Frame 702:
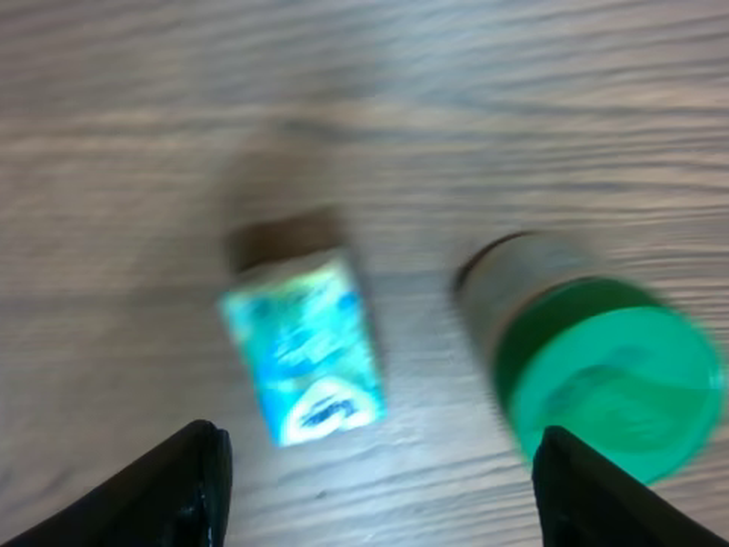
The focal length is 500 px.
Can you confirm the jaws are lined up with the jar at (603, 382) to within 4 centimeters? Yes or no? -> No.
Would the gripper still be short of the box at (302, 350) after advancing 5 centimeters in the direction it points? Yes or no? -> Yes.
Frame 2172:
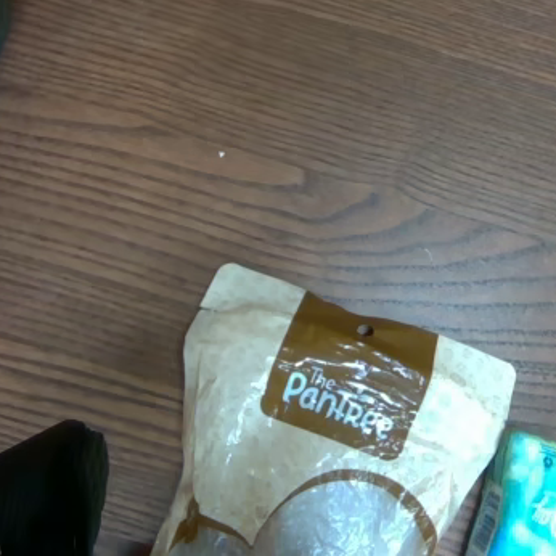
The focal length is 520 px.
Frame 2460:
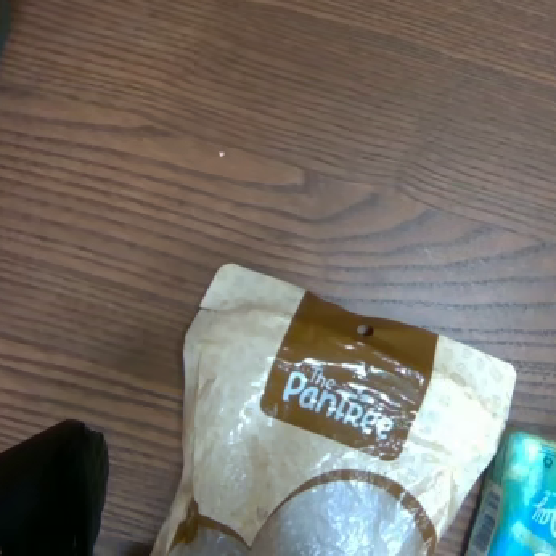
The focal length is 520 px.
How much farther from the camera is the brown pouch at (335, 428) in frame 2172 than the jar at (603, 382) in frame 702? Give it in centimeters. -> 8.5
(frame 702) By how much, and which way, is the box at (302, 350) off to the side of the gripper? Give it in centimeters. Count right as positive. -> -2.8
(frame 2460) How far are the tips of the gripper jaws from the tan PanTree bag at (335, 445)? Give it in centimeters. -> 13.9
